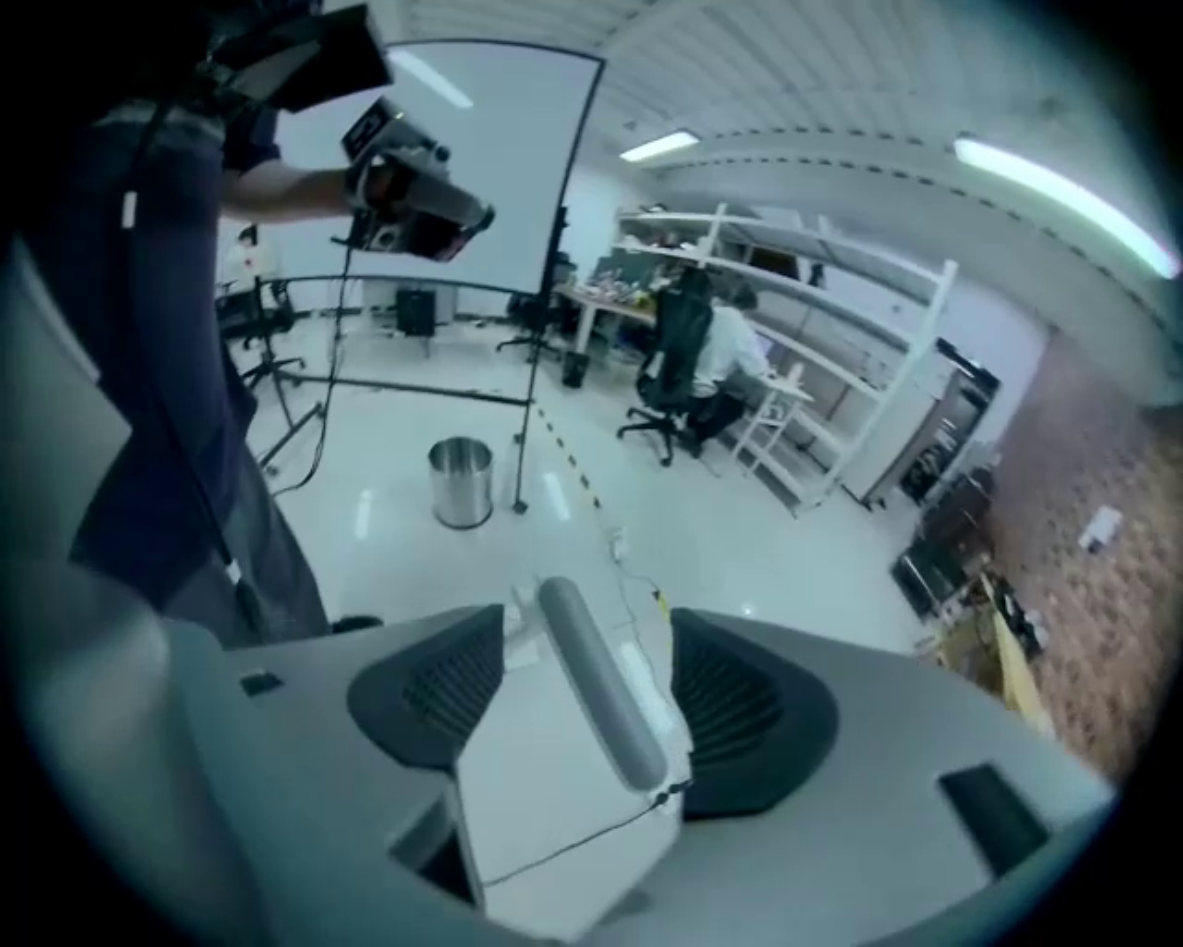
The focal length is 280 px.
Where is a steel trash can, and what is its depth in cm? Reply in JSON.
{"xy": [461, 481], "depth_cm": 91.4}
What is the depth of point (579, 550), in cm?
114.7
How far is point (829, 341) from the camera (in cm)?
248.2
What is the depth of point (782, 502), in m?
1.892
